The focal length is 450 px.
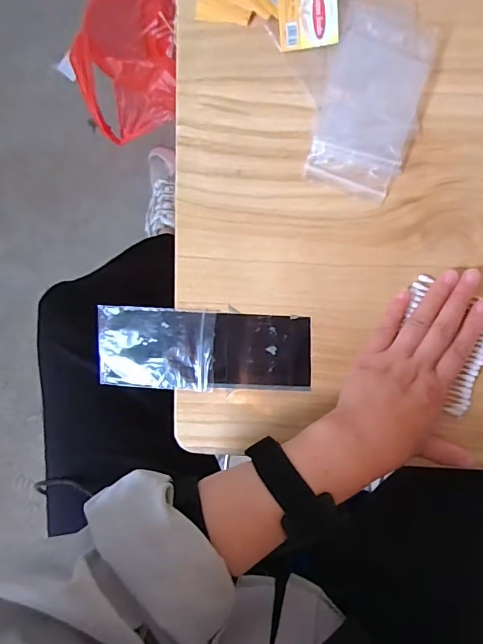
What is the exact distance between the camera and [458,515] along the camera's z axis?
0.36 metres

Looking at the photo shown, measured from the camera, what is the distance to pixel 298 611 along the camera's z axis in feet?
1.03

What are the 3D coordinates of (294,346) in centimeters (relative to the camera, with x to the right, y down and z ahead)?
(4.7, 2.2, 36.2)

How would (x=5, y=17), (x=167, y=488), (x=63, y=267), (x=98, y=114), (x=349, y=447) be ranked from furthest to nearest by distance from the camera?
(x=5, y=17) > (x=63, y=267) > (x=98, y=114) > (x=349, y=447) > (x=167, y=488)

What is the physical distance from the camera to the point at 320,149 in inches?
13.97

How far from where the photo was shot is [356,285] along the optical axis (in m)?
0.35

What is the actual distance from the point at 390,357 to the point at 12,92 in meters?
1.08

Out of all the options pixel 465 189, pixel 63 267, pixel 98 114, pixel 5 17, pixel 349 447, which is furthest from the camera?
pixel 5 17

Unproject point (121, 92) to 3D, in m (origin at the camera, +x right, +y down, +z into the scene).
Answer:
(-0.179, -0.357, 0.812)

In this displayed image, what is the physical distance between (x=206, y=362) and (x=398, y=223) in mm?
188

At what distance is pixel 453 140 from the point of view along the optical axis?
1.120ft

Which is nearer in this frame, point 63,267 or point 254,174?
point 254,174

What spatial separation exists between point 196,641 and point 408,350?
0.764 feet

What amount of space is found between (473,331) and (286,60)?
0.25 metres

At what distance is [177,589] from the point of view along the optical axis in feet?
0.74

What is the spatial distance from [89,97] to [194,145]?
1.652 ft

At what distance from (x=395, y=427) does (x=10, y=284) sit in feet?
3.14

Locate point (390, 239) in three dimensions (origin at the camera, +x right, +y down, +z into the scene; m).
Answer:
(0.119, -0.062, 0.346)

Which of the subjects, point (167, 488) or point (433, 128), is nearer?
point (167, 488)

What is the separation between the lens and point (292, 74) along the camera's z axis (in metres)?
0.36

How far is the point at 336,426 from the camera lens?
0.29 m

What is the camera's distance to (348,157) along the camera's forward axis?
351mm

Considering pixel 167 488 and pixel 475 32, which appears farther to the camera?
pixel 475 32
